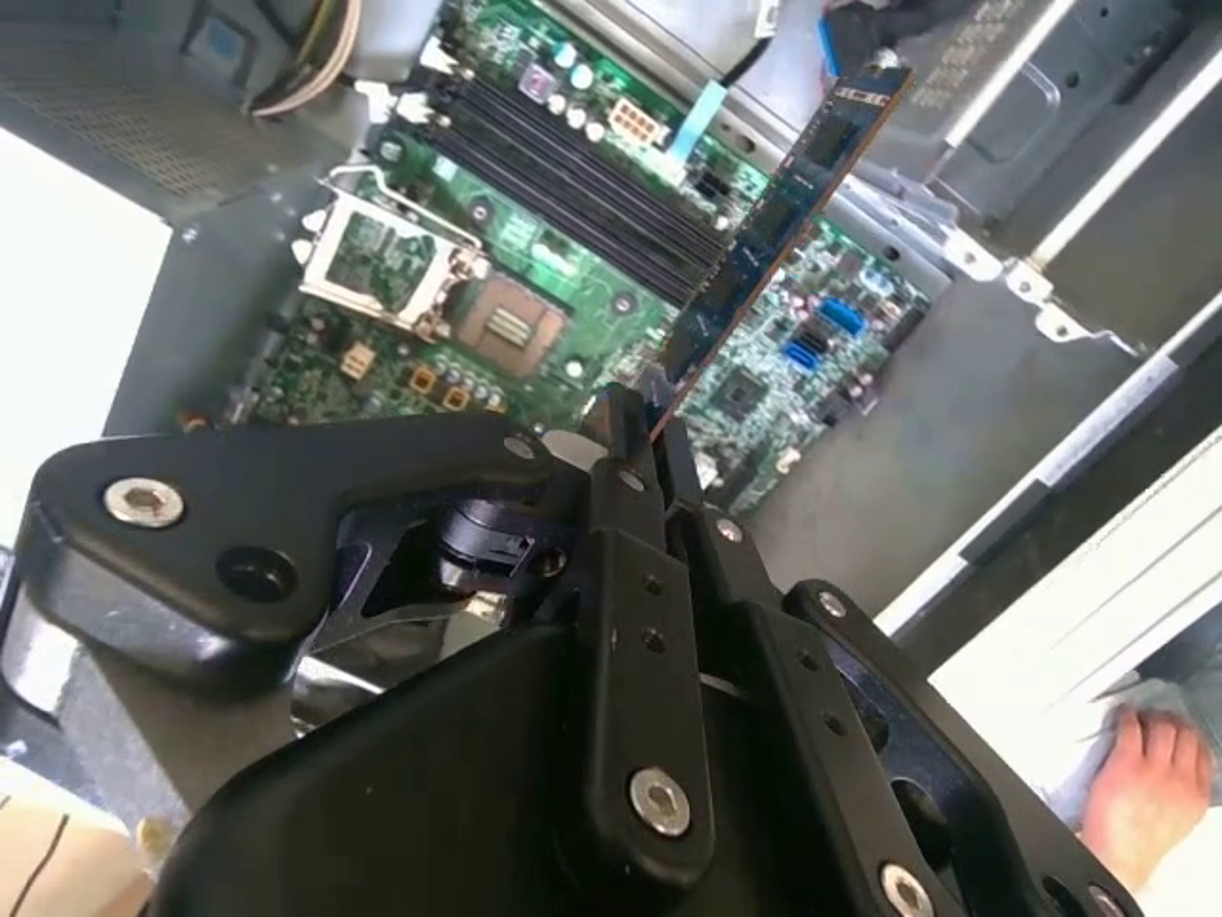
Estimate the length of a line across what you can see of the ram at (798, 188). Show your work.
True size ≈ 6.6 cm
Edges: (669, 368), (884, 69)
Size in pixels = √((884 - 669)² + (368 - 69)²) = 368 px
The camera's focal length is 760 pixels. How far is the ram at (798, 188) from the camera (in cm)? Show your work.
Depth = focal length × true size / size in pixels = 760 × 6.6 / 368 = 13.6 cm
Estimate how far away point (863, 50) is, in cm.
26.0
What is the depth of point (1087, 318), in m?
0.20
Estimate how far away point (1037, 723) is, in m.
0.52
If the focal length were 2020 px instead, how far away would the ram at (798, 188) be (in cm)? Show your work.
Depth = focal length × true size / size in pixels = 2020 × 6.6 / 368 = 36.2 cm
